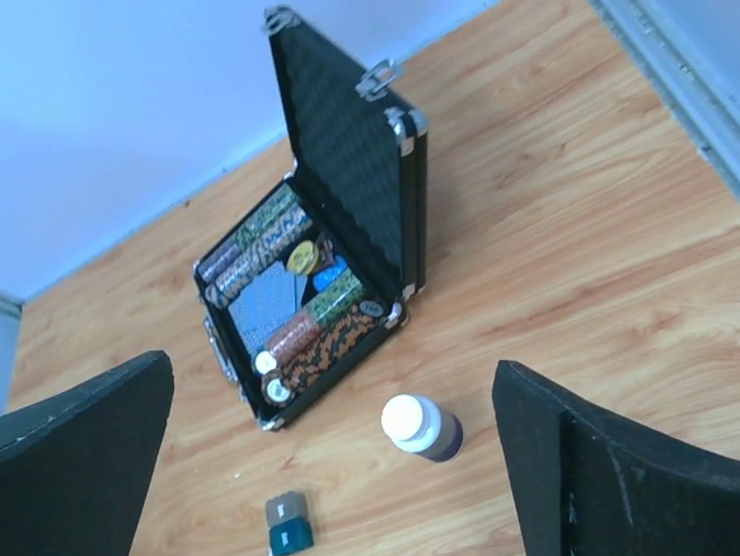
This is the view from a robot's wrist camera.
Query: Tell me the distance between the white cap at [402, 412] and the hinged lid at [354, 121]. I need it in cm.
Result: about 28.1 centimeters
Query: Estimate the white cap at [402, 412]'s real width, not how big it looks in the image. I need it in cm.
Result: about 4.0 centimeters
